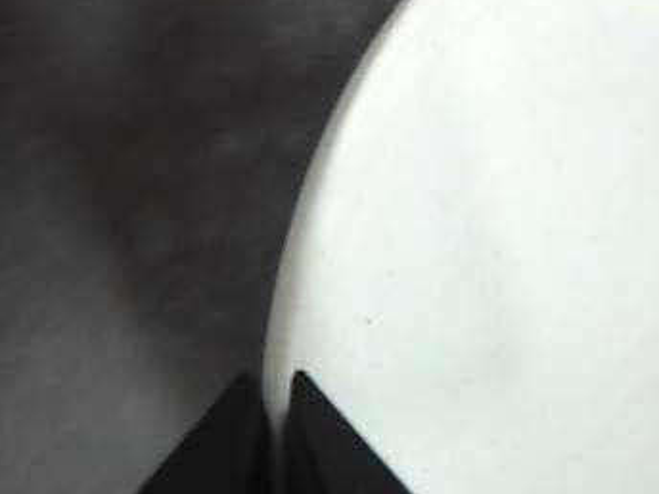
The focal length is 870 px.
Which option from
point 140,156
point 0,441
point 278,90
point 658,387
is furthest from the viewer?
point 278,90

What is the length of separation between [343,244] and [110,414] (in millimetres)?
124

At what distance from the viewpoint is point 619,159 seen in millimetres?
171

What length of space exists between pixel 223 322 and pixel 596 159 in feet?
0.39

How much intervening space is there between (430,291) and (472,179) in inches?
0.81

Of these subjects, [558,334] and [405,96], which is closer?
[405,96]

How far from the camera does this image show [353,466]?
0.316 feet

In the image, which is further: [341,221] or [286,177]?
[286,177]

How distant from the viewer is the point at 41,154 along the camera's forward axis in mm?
230

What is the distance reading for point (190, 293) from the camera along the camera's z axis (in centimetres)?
24.3

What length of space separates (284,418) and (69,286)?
0.429 feet

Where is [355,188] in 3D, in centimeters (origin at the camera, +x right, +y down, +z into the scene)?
(0.4, -0.9, 13.0)

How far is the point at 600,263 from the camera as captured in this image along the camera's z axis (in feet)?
0.55

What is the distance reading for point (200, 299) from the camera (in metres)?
0.24

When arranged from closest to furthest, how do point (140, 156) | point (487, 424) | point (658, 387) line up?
point (487, 424) < point (658, 387) < point (140, 156)

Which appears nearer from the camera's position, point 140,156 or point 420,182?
point 420,182

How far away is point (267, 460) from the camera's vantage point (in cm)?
11.5

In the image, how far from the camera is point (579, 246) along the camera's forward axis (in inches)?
6.42

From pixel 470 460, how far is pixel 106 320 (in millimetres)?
119

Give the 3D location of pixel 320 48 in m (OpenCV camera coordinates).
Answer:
(-0.003, -0.063, 0.274)

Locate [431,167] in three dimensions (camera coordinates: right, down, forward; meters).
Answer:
(0.016, -0.013, 0.139)

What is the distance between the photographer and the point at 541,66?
0.508ft

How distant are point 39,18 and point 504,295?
15.7 centimetres
